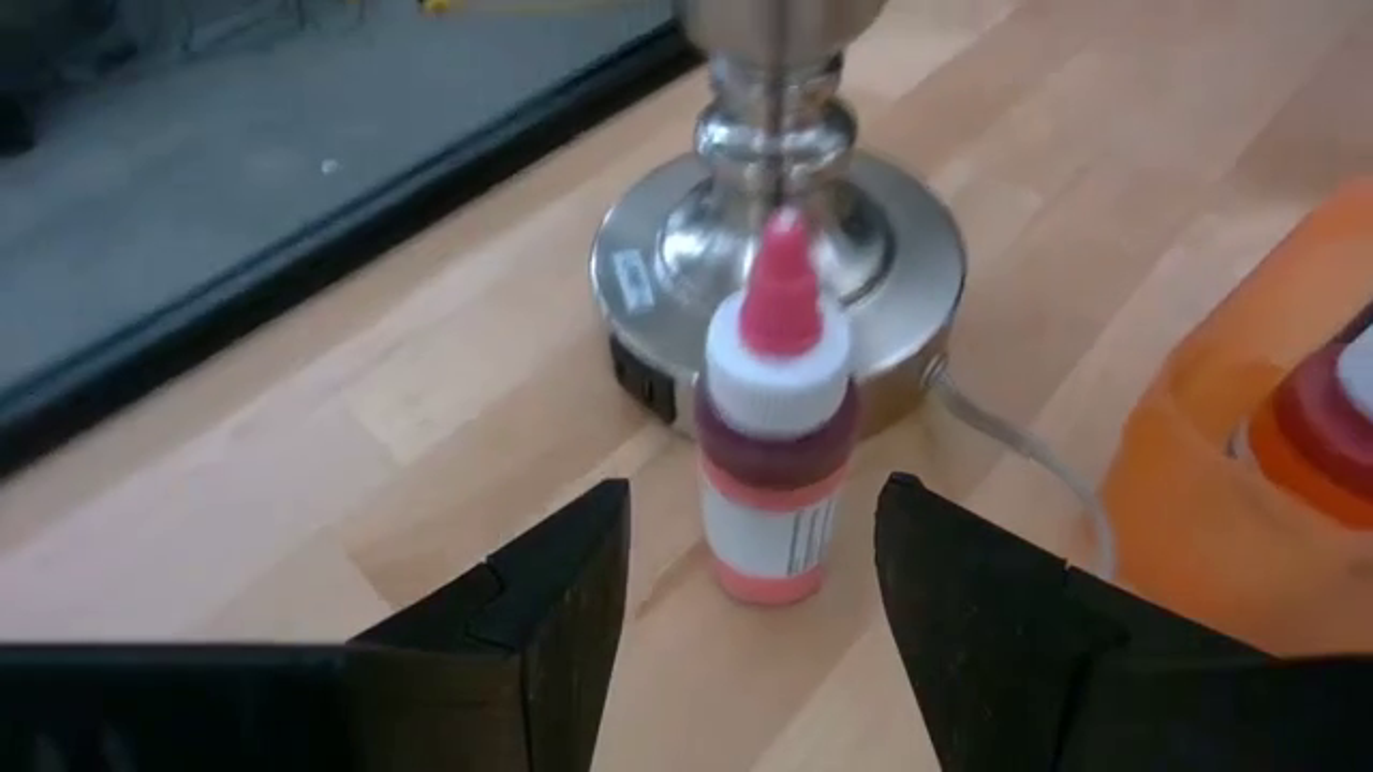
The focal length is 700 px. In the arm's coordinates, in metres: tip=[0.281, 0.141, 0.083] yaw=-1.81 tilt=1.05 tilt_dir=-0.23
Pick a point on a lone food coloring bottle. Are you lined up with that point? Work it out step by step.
Lone food coloring bottle: at (773, 440)
Spot straight below the gripper: (742, 695)
Offset right in the image ≈ 0.005 m
Offset up in the image ≈ 0.026 m
Image right, in the arm's axes = (cos(yaw), sin(yaw)) = (cos(-1.81), sin(-1.81)) = (-0.237, -0.972)
Image up, in the arm's axes = (-sin(yaw), cos(yaw)) = (0.972, -0.237)
Move = offset right × image right + offset up × image up = 0.005 × (-0.237, -0.972) + 0.026 × (0.972, -0.237) = (0.024, -0.011) m
Goal = tip + move = (0.281, 0.141) + (0.024, -0.011) = (0.305, 0.130) m
Length of the move = √(0.024² + (-0.011)²) = 0.026 m
Lined up (within 0.02 m)? 0.026 ≥ 0.02, so no
